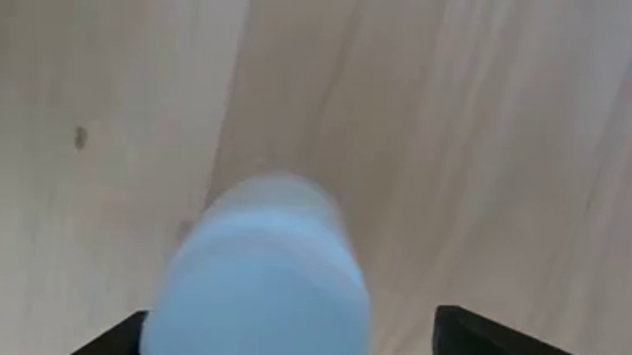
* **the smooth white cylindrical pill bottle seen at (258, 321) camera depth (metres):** 0.079
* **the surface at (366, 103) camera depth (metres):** 0.149
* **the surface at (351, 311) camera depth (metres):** 0.081
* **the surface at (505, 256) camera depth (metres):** 0.156
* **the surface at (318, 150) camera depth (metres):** 0.150
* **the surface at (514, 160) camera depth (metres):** 0.152
